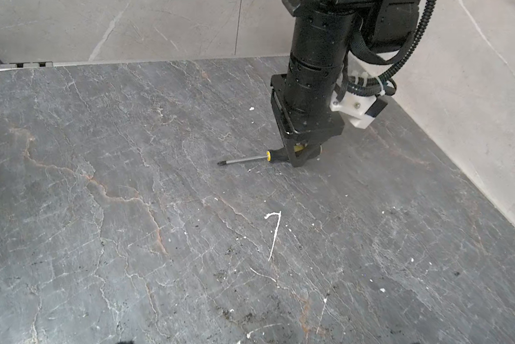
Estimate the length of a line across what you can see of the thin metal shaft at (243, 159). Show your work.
Actual span ≈ 7.2 cm
Opposite edges: (217, 163), (267, 156)
Apparent span = √((267 − 217)² + (163 − 156)²) = 50 px
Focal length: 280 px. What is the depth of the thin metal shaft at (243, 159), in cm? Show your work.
Depth = focal length × actual span ÷ apparent span = 280 × 7.2 ÷ 50 = 40.3 cm
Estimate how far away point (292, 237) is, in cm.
34.4
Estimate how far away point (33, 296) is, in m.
0.253
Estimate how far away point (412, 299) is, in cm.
33.2
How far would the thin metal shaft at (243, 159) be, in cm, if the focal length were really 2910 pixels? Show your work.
Depth = focal length × actual span ÷ apparent span = 2910 × 7.2 ÷ 50 = 419.0 cm
